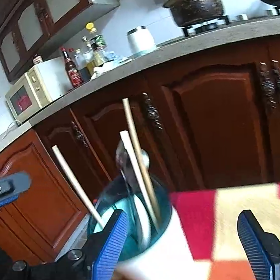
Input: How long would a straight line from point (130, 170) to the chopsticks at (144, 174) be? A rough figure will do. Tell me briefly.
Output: The straight-line distance between point (130, 170) and the chopsticks at (144, 174) is 2 centimetres.
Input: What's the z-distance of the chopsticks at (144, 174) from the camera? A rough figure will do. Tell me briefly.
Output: In camera coordinates, the chopsticks at (144, 174) has a depth of 26 centimetres.
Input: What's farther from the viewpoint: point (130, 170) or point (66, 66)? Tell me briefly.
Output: Depth comparison of point (130, 170) and point (66, 66): the farther is point (66, 66).
